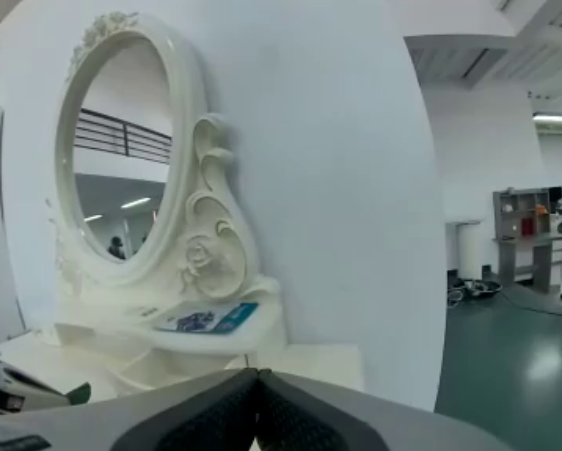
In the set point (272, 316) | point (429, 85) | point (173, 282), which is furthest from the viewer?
point (429, 85)

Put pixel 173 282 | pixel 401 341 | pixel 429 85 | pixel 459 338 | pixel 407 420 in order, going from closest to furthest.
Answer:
1. pixel 407 420
2. pixel 401 341
3. pixel 173 282
4. pixel 459 338
5. pixel 429 85

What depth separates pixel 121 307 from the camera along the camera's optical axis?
0.425 meters

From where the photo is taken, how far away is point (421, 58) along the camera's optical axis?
6.460 feet

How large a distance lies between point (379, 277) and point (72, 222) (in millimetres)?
754

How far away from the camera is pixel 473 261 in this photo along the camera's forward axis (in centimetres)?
236.4

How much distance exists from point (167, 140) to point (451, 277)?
3027mm

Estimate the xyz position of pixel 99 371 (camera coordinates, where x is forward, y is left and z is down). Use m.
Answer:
(0.319, 0.338, 0.270)

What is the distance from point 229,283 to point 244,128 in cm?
28.0

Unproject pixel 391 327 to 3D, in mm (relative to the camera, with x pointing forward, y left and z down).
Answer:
(368, -193, 171)

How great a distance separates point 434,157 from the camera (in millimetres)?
351

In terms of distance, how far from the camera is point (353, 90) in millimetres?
375

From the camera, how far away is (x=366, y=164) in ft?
1.232

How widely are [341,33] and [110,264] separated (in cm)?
68.5

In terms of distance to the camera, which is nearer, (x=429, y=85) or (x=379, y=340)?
(x=379, y=340)

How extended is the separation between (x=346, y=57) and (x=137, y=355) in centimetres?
68.9

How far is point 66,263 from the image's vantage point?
0.512 m

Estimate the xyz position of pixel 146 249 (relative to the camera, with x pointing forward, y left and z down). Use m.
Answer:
(0.415, 0.260, 0.043)

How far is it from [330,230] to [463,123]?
132.89 inches

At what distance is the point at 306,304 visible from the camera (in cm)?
39.9

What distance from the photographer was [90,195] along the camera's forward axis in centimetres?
55.2

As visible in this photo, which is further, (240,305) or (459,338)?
(459,338)
